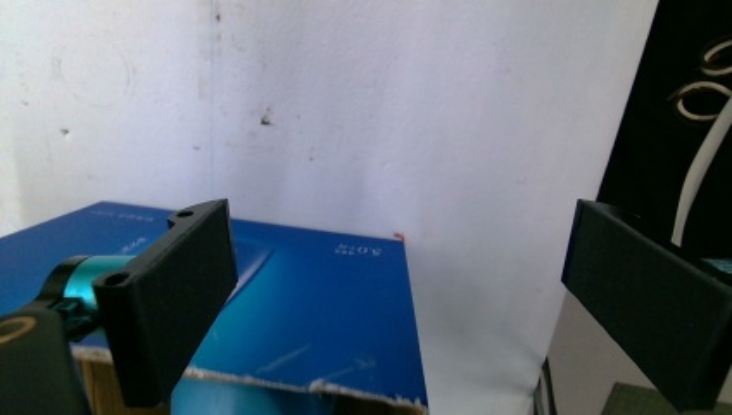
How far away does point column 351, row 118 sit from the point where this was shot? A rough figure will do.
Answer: Looks like 27 cm.
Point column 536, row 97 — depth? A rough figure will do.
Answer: Depth: 27 cm.
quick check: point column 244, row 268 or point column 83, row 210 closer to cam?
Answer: Point column 244, row 268 is in front.
